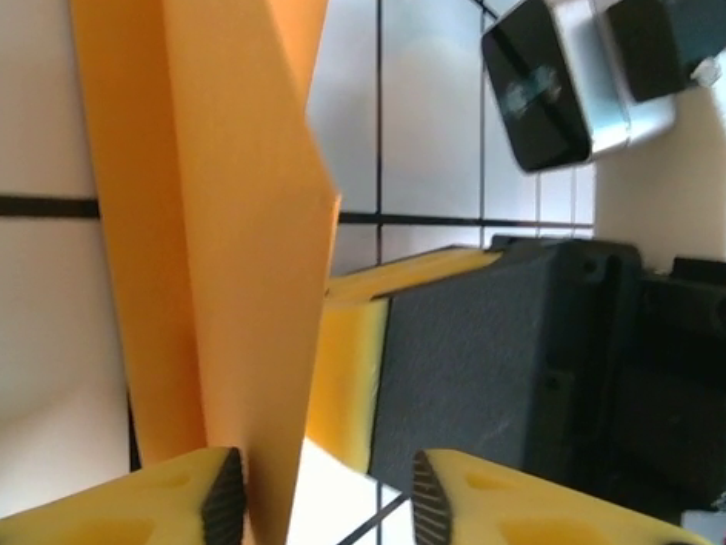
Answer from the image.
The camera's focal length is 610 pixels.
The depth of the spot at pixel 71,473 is 0.106 meters.
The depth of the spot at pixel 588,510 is 0.074 meters.
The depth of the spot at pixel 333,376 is 0.123 meters.
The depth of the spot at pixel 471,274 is 0.122 meters.
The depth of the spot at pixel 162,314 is 0.120 meters.
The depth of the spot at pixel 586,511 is 0.073 meters.
